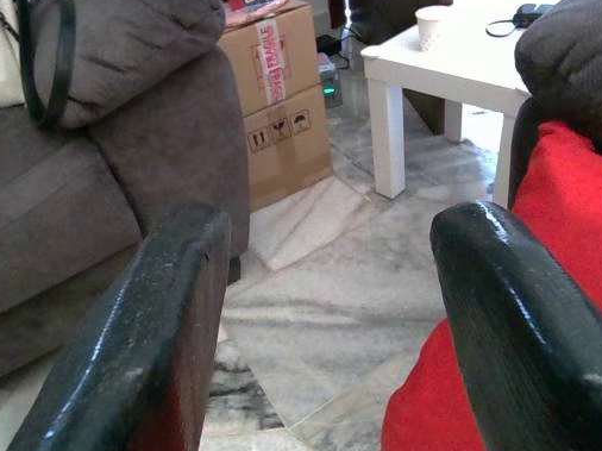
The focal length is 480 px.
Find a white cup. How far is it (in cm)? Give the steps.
Location: (433, 18)
Opposite edges: (433, 6), (433, 47)
Apparent size = 47 − 6 = 41 px
Actual size ≈ 7.3 cm
Depth = focal length × actual size / apparent size = 480 × 7.3 / 41 = 85.5 cm
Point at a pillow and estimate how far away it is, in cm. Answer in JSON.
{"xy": [597, 57], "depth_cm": 36.9}
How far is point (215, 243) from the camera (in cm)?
8.6
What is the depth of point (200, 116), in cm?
73.5
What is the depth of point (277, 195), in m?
1.136
